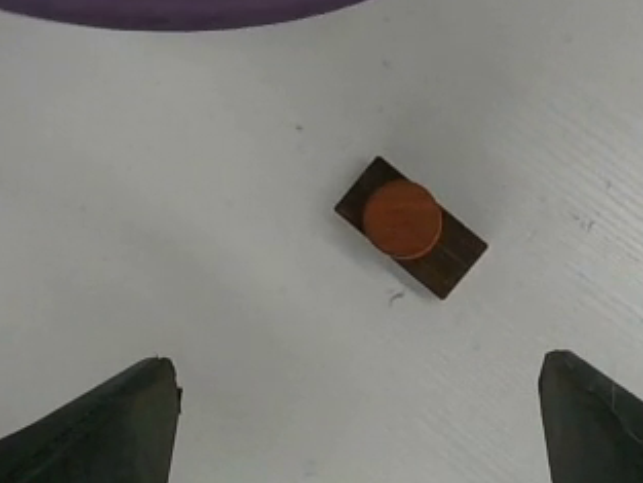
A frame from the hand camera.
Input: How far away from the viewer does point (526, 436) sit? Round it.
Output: 35cm.
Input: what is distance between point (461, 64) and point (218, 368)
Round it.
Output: 17cm.
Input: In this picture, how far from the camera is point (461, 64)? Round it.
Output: 36cm.
